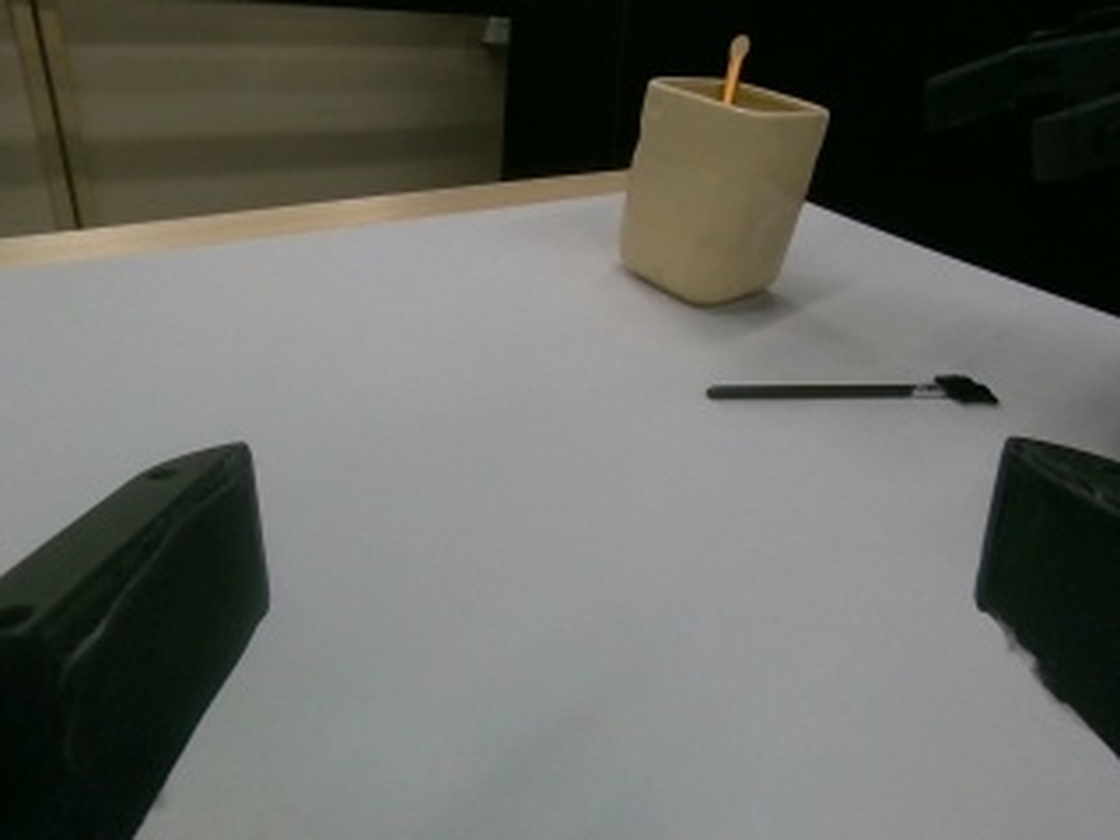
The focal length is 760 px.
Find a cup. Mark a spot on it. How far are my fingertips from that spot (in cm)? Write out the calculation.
Where the fingertips would meet: at (616, 464), depth ≈ 11.2 cm
Cup: at (722, 155), depth ≈ 39.0 cm
Forward = object depth − fingertip depth = 39.0 − 11.2 = 27.8 cm
Right of the fingertips ≈ 8.2 cm
Down from the fingertips ≈ -14.3 cm
Straight-line distance = √(forward² + right² + down²) = √(27.8² + 8.2² + (-14.3)²) = 32.3 cm
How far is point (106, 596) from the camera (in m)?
0.06
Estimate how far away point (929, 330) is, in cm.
46.2
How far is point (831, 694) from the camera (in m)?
0.22
